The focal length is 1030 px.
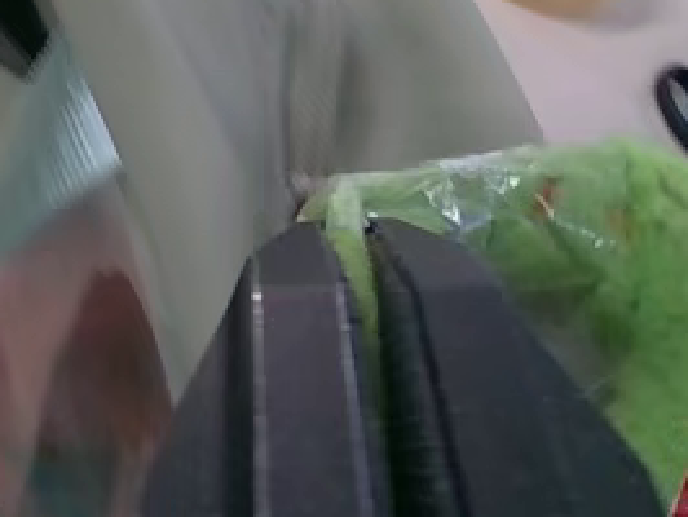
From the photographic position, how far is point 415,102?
16.6cm

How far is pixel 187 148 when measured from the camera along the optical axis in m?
0.120

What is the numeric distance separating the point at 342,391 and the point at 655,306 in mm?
55

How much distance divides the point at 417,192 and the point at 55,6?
0.175ft

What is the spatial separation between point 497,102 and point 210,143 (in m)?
0.066

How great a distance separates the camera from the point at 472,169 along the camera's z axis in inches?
4.48

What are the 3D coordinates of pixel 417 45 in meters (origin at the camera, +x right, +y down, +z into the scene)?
(0.012, -0.036, 0.171)

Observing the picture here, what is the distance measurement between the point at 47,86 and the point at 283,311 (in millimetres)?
68

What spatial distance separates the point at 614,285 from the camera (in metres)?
0.112

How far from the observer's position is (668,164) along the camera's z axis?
115 millimetres

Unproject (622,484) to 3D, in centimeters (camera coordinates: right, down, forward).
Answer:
(1.7, 1.4, 6.5)

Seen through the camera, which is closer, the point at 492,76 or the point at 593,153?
the point at 593,153

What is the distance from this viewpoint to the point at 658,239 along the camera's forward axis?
0.112 m

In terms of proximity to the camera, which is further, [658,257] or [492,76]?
[492,76]

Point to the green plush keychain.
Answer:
(601, 303)

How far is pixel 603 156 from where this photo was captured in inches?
4.43

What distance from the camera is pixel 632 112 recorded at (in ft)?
1.446
